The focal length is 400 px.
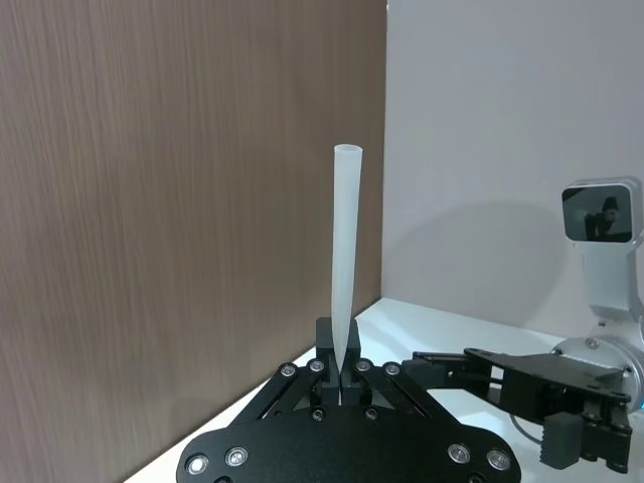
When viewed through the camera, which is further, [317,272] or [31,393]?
[317,272]

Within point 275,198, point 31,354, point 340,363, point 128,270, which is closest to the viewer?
point 340,363

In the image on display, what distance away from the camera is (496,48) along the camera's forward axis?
2.136 feet

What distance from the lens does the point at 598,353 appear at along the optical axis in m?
0.279

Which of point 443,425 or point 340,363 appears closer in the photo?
point 443,425

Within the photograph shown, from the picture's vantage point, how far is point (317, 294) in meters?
0.685

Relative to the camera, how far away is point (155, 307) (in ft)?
1.390

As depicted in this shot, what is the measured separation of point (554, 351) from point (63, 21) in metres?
0.467

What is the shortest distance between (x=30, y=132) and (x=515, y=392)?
389mm

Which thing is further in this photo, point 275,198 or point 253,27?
point 275,198

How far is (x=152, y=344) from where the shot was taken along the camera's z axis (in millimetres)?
427

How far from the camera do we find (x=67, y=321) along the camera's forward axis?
1.150 ft

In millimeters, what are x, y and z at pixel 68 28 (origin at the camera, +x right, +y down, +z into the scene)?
(-205, -175, 319)

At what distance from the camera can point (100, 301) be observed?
37.2 centimetres

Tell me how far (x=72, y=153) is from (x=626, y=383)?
17.83 inches

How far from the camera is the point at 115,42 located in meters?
0.350

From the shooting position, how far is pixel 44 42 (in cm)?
30.7

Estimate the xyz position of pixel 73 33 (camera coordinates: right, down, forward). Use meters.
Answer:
(-0.203, -0.173, 0.322)

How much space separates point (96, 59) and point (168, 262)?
20.2cm

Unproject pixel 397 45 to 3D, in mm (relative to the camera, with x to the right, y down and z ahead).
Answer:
(144, -371, 739)

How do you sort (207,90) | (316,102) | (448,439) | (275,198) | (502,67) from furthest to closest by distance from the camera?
(502,67), (316,102), (275,198), (207,90), (448,439)

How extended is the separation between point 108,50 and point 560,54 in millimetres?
627

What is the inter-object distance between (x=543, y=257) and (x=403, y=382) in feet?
2.176
